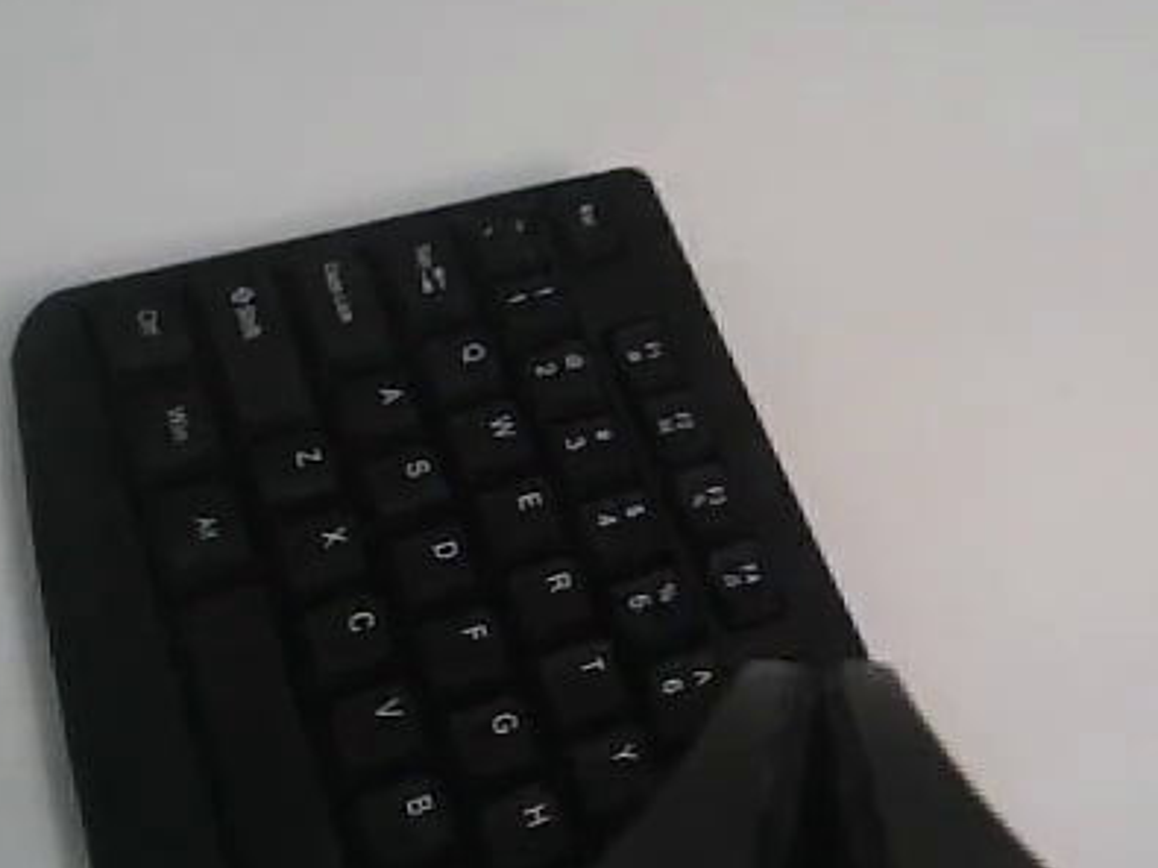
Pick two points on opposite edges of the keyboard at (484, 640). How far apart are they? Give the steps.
Physical size ≈ 14.8 cm
Edges: (66, 734), (824, 564)
Size in the image = √((824 − 66)² + (734 − 564)²) = 777 px
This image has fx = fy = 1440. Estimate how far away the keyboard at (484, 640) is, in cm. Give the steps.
Depth = focal length × physical size ÷ size in the image = 1440 × 14.8 ÷ 777 = 27.4 cm
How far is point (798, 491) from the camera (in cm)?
33.9
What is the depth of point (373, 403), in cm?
30.3
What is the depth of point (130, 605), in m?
0.277
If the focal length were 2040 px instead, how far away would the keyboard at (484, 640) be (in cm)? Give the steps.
Depth = focal length × physical size ÷ size in the image = 2040 × 14.8 ÷ 777 = 38.9 cm
